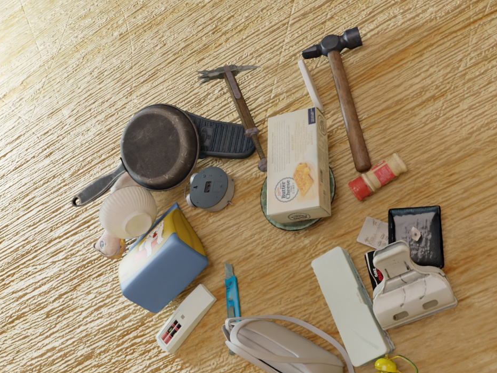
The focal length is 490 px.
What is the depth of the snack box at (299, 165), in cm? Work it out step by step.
Opposite edges: (294, 111), (299, 221)
True size parallel to the image plane ≈ 20.6 cm
Size in pixels = sqrt((299 - 294)^2 + (221 - 111)^2) = 110 px
Distance = focal length * true size / size in pixels = 490 * 20.6 / 110 = 91.8 cm
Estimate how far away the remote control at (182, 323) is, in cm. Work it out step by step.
Opposite edges: (208, 289), (161, 348)
True size parallel to the image plane ≈ 14.9 cm
Size in pixels = sqrt((208 - 161)^2 + (348 - 289)^2) = 75 px
Distance = focal length * true size / size in pixels = 490 * 14.9 / 75 = 97.3 cm
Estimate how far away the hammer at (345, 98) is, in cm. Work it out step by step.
Opposite edges: (312, 45), (370, 168)
True size parallel to the image plane ≈ 27.3 cm
Size in pixels = sqrt((370 - 312)^2 + (168 - 45)^2) = 136 px
Distance = focal length * true size / size in pixels = 490 * 27.3 / 136 = 98.4 cm
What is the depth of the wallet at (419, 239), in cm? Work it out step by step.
Opposite edges: (420, 206), (420, 265)
True size parallel to the image plane ≈ 9.9 cm
Size in pixels = 265 - 206 = 59 px
Distance = focal length * true size / size in pixels = 490 * 9.9 / 59 = 82.2 cm
